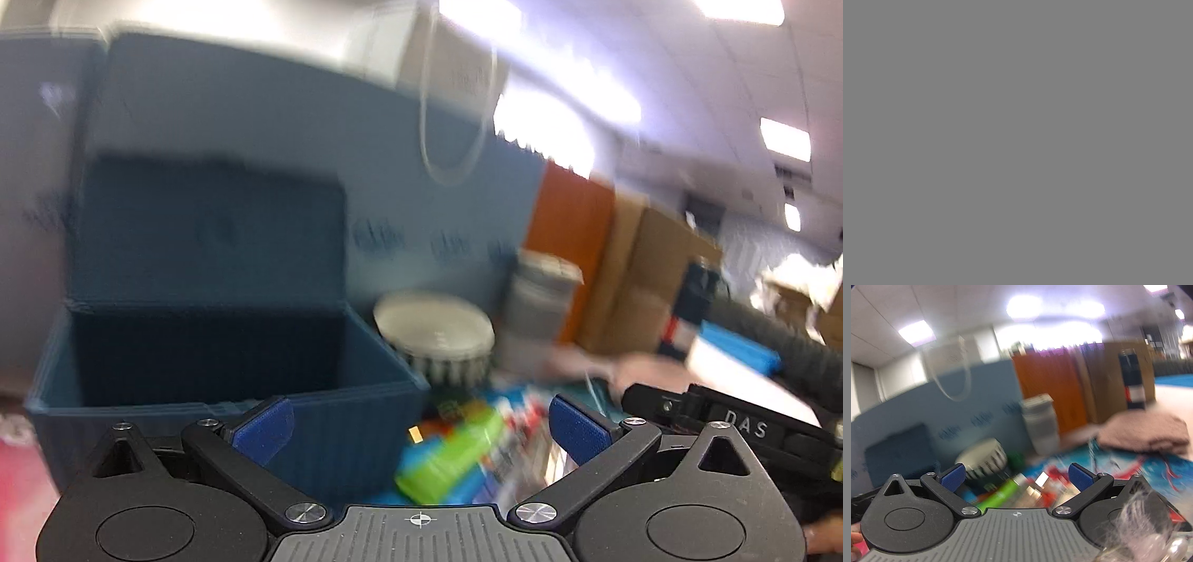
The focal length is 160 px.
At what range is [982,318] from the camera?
3.000 m

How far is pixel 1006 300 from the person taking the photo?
243.3 centimetres

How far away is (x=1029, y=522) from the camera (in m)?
0.050

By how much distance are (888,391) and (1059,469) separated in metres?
4.559

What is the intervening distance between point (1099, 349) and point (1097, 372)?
0.276 ft

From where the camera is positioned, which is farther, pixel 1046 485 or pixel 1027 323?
pixel 1027 323

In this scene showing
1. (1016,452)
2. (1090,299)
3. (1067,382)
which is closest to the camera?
(1016,452)

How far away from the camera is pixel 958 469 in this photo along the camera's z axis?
11.2 cm

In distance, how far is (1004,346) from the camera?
3.803 meters

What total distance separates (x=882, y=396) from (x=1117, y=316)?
25.019ft

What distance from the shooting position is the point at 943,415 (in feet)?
1.149

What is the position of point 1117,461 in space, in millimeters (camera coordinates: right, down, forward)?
(211, 74, 278)

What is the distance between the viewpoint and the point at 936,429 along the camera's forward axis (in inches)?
13.63

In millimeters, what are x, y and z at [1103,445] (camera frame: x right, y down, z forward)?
(206, 46, 331)

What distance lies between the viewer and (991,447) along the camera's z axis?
0.361 meters

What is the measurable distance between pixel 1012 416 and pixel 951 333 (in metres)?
3.936

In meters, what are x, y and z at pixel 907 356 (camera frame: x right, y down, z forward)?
(-2.821, -1.818, 3.140)

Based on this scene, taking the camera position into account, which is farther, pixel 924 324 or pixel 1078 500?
pixel 924 324

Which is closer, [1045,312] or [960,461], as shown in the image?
[960,461]

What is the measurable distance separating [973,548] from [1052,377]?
0.492 m

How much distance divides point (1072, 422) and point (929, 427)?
1.403ft

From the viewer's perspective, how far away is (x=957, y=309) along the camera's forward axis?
2252mm

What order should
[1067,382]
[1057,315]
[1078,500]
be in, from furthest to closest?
[1057,315] > [1067,382] > [1078,500]
